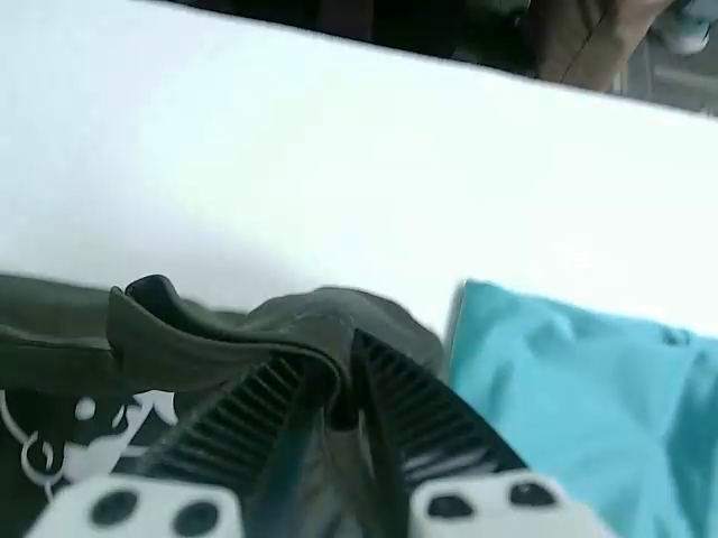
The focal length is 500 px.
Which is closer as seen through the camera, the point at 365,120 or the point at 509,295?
the point at 509,295

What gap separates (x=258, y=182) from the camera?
0.321 meters

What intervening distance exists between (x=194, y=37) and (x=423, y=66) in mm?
160

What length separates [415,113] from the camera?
34.9cm

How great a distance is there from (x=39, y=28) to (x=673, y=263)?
17.73 inches

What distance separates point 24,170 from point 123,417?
6.66 inches

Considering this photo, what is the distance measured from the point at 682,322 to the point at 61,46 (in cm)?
44.1

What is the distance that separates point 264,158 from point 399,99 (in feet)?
0.339

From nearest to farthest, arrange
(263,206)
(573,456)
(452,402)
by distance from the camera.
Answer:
(452,402) → (573,456) → (263,206)

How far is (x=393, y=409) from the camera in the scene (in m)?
0.099

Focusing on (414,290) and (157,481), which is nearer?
(157,481)

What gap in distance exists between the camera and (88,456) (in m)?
0.242

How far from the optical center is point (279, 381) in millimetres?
109

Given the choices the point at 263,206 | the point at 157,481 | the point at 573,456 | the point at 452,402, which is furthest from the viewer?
the point at 263,206

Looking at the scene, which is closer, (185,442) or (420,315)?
(185,442)

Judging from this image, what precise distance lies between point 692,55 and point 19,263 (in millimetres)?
1662

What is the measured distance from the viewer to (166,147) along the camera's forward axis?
1.055ft

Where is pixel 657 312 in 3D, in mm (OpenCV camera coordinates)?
(180, 27, 317)

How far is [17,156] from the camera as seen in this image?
0.309m

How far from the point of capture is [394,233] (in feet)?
1.047

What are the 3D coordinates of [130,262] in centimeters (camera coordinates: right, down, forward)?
(-13.9, -0.4, 29.6)

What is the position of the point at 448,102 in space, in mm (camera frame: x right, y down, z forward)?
(55, -117, 355)

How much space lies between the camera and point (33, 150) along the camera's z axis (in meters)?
0.311
